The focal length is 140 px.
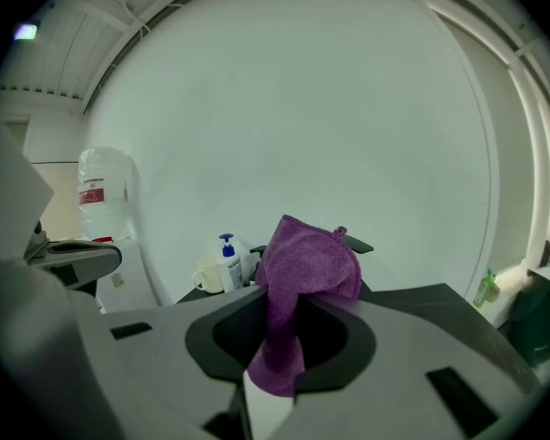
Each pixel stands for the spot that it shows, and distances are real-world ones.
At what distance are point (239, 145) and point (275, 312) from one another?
37.6 centimetres

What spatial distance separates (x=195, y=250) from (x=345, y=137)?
56.2 centimetres

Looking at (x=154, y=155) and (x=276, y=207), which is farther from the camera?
(x=154, y=155)

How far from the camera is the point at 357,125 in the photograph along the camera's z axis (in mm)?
252

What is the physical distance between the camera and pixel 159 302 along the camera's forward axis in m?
0.63

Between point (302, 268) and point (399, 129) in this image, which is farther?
point (399, 129)

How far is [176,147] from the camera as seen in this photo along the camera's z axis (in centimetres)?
40.2

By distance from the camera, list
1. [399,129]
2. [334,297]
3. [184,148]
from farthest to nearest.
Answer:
[184,148], [399,129], [334,297]

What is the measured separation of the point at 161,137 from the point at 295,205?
57.1cm

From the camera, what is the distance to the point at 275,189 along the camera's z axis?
343 millimetres

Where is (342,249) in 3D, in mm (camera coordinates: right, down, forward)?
(48, 22, 94)

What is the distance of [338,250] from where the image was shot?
0.10 metres

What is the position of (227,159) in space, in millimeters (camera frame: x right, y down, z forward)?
(-132, -167, 361)

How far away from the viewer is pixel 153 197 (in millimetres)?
477

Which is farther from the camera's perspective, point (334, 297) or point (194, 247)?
point (194, 247)

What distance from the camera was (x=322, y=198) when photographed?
1.038ft

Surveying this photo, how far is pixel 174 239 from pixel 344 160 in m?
0.61

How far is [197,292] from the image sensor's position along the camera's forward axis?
1.232ft

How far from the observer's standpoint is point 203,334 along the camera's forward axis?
4.5 cm

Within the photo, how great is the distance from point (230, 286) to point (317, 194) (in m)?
0.33

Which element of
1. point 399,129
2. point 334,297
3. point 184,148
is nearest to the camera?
point 334,297

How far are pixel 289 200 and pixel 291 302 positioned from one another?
10.76 inches

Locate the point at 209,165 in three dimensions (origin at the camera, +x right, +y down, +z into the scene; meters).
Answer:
(-0.194, -0.162, 0.381)
